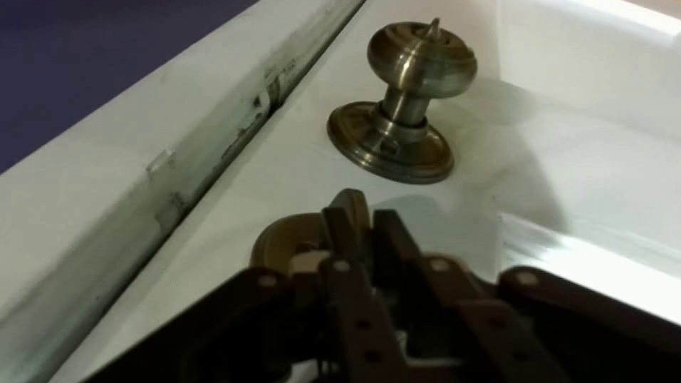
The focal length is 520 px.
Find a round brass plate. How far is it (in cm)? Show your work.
Pixel: (415, 163)
Edges: (328, 119), (451, 169)
Apparent size = √((451 - 328)² + (169 - 119)²) = 133 px
Real size ≈ 6.7 cm
Distance = focal length × real size / apparent size = 520 × 6.7 / 133 = 26.2 cm
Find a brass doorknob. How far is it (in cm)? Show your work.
Pixel: (422, 60)
Edges: (382, 175), (420, 23)
Apparent size = √((420 - 382)² + (175 - 23)²) = 157 px
Real size ≈ 7.4 cm
Distance = focal length × real size / apparent size = 520 × 7.4 / 157 = 24.5 cm
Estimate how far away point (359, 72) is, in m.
0.342
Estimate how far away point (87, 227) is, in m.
0.156
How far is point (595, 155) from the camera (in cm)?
32.7
